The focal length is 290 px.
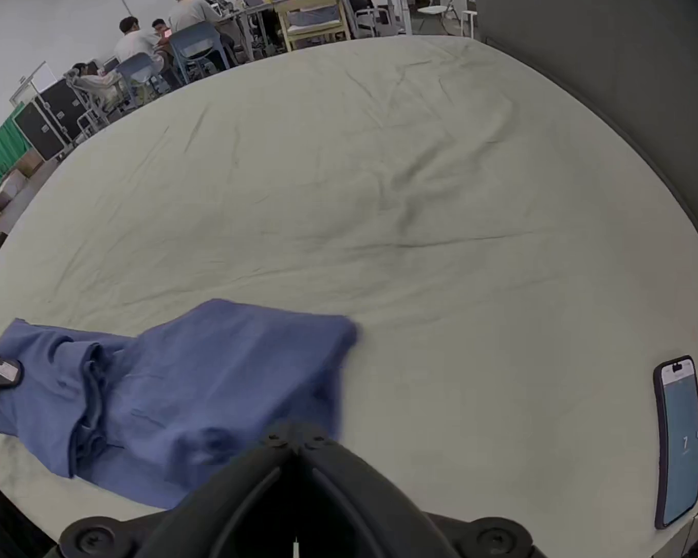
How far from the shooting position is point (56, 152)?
2.92m

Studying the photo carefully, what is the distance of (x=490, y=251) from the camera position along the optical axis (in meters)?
0.28

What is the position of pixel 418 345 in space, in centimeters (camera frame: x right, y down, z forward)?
(5.7, 5.2, 23.0)

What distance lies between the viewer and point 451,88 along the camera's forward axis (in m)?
0.52

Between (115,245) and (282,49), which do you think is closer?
(115,245)

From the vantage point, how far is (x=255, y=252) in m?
0.31

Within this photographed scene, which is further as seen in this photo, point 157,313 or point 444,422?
point 157,313

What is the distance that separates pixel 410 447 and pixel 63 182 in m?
1.32

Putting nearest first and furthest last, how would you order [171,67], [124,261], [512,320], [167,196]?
[512,320]
[124,261]
[167,196]
[171,67]

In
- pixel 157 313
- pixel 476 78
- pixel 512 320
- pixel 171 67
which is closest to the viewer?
pixel 512 320

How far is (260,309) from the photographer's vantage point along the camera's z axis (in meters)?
0.25

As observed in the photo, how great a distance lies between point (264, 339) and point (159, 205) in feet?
1.15

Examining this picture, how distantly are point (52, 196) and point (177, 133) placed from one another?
0.64 m

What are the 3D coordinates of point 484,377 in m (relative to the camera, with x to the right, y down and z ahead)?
(0.109, 0.074, 0.208)

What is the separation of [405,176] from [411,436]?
29.0cm

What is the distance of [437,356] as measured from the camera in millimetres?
223

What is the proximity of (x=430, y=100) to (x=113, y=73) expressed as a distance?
4.13 meters

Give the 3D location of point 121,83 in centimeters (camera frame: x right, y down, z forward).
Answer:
(-262.8, -254.1, 232.4)

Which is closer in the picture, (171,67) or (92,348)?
(92,348)

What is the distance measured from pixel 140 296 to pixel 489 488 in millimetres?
408

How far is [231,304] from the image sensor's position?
0.841 feet

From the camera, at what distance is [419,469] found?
0.17m

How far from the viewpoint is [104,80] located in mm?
2165
